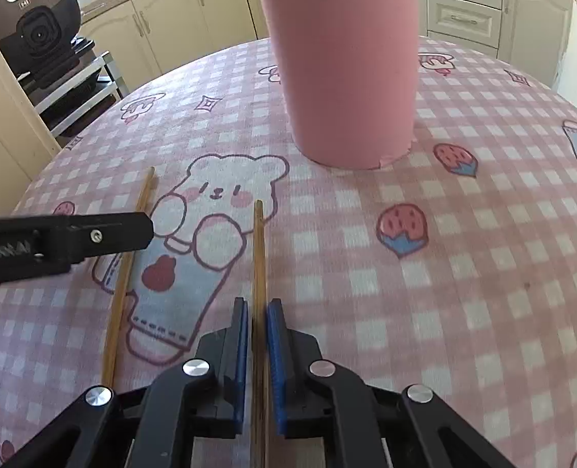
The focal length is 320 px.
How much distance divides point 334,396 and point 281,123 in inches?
7.22

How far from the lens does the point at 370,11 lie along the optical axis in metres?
0.101

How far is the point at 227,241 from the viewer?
0.510 ft

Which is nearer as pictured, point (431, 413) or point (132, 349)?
point (431, 413)

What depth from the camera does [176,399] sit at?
0.064m

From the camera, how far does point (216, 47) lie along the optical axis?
1709 millimetres

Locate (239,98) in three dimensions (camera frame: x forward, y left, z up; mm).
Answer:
(243, 38, 113)

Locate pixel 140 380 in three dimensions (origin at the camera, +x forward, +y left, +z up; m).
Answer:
(0.116, 0.063, -0.065)

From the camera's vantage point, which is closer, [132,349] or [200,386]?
[200,386]

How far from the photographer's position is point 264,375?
0.113 meters

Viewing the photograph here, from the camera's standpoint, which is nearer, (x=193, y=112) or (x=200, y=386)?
(x=200, y=386)

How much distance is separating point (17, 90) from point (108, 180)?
24.0 cm

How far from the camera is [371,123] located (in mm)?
149

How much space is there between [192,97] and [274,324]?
23.6cm

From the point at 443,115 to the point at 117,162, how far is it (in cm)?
24.9

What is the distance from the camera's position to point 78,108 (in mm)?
667

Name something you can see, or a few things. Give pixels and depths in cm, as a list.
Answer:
- pink cup (344, 66): 12.5 cm
- table (485, 254): 12.9 cm

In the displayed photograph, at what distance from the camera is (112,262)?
158mm
